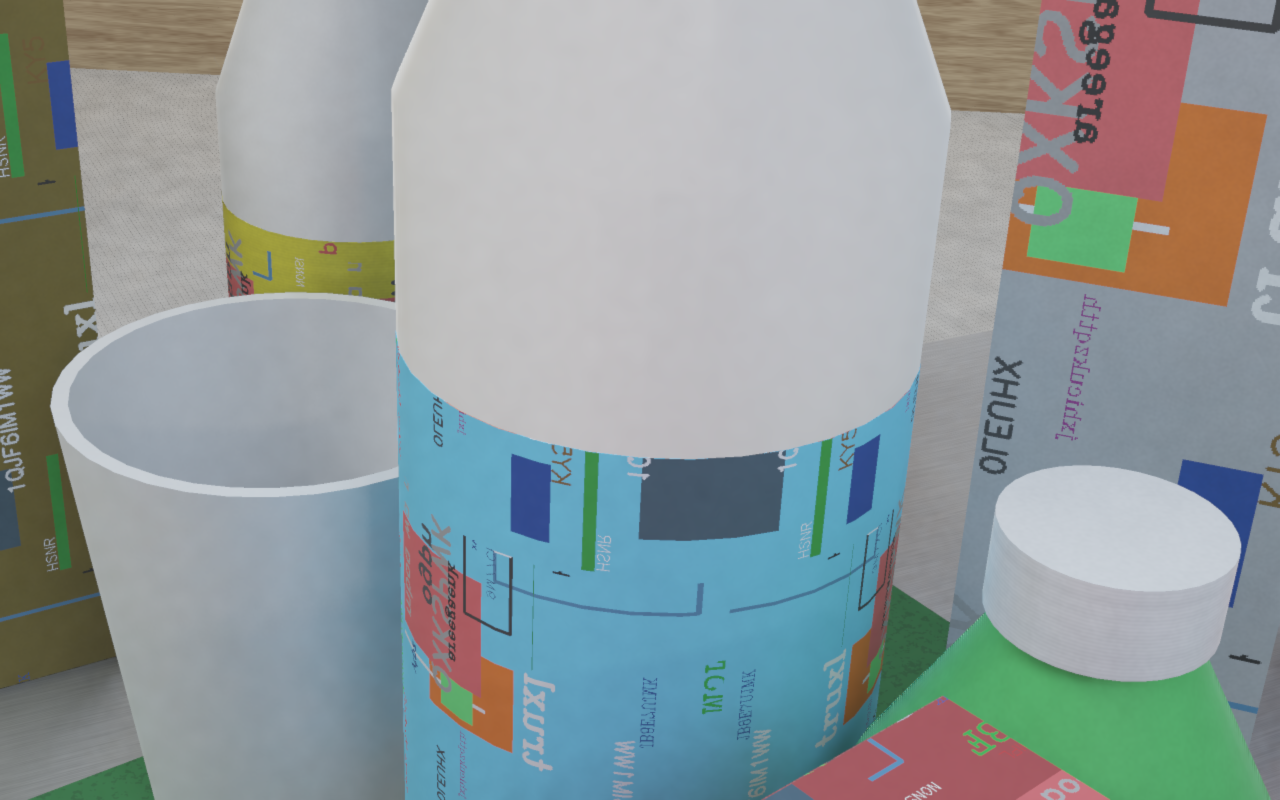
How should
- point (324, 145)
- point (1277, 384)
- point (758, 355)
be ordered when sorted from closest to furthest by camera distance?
point (758, 355)
point (1277, 384)
point (324, 145)

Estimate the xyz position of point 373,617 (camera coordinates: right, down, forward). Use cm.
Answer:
(-4.8, 3.9, 32.8)

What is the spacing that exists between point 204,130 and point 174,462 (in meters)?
2.671

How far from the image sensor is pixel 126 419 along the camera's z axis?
1.186ft

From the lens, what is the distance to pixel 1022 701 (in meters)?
0.226

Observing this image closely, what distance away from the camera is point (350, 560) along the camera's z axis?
31.8cm

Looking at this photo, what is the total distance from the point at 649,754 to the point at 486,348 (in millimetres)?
63

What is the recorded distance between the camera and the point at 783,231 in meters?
0.220

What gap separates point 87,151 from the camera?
2.828 metres

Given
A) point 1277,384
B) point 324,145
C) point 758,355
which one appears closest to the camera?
point 758,355

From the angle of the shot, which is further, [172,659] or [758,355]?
[172,659]

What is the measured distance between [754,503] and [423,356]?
0.160ft

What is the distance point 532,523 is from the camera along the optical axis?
0.787 feet

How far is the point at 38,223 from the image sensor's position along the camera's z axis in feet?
1.258

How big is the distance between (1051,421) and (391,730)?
137mm

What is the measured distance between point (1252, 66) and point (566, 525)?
0.142m

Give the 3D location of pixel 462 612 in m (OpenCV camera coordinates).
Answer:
(-0.025, 0.030, 0.255)

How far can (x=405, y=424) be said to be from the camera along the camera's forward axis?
25.7cm

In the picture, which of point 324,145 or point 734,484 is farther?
point 324,145

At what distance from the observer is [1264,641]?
1.112 ft

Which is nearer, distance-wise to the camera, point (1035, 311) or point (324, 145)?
point (1035, 311)

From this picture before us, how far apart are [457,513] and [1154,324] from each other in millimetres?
139

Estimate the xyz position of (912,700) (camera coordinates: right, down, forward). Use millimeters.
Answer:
(37, 41, 245)
